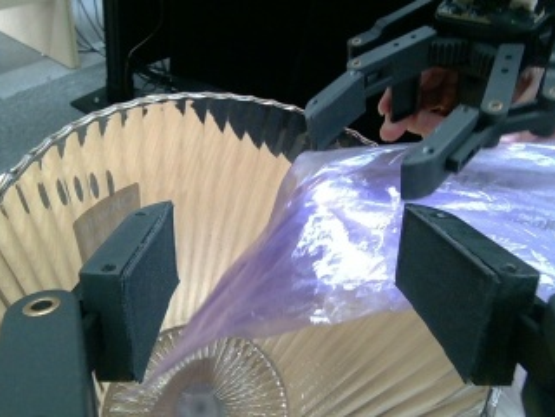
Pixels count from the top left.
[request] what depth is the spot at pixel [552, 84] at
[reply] about 6.1in
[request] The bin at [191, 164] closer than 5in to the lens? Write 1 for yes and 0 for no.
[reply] 0
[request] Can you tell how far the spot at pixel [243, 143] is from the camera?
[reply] about 9.4in
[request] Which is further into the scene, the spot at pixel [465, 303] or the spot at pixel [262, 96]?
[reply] the spot at pixel [262, 96]
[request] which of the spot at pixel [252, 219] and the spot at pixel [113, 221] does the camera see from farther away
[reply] the spot at pixel [252, 219]
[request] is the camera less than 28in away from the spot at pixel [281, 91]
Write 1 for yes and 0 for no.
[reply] 0
